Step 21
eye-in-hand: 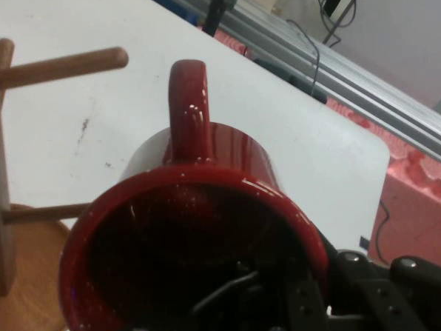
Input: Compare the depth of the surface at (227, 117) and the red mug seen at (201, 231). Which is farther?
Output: the surface at (227, 117)
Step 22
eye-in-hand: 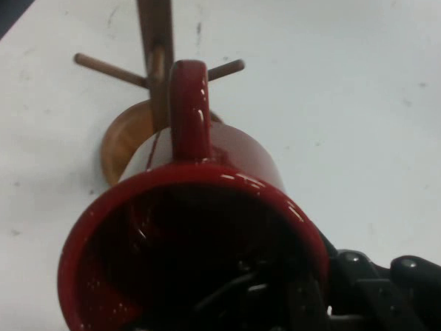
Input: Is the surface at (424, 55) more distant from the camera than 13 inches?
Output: yep
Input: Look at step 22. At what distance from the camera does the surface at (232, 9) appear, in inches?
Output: 24.8 inches
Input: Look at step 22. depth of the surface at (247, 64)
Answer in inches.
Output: 23.1 inches
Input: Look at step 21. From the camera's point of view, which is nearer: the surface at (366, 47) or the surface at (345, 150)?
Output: the surface at (345, 150)
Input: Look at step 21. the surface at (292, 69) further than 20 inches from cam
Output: yep
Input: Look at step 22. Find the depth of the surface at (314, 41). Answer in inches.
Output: 24.2 inches
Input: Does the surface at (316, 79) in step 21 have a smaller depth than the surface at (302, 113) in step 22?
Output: nope
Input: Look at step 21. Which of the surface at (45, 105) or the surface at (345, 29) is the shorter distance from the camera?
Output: the surface at (45, 105)
